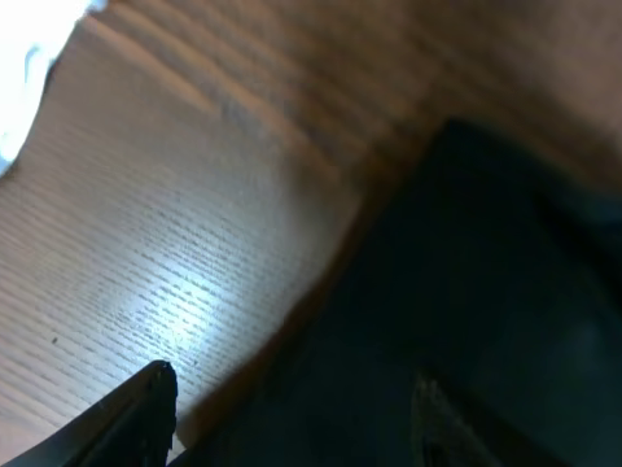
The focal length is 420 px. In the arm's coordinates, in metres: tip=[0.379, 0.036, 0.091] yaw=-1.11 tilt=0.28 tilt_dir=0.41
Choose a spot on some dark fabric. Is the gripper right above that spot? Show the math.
Dark fabric: at (512, 292)
Where the gripper would land: (282, 267)
Gap right in the picture ~ 0.107 m
Gap up in the picture ~ -0.012 m
Picture right, in the arm's axes = (cos(yaw), sin(yaw)) = (cos(-1.11), sin(-1.11)) = (0.445, -0.896)
Picture up, in the arm's axes = (-sin(yaw), cos(yaw)) = (0.896, 0.445)
Move = gap right * picture right + gap up * picture up = 0.107 * (0.445, -0.896) + (-0.012) * (0.896, 0.445) = (0.037, -0.101) m
Target = tip + move = (0.379, 0.036) + (0.037, -0.101) = (0.416, -0.065) m
Distance to move = sqrt(0.037**2 + (-0.101)**2) = 0.108 m
Lined up (within 0.02 m)? 0.108 >= 0.02, so no
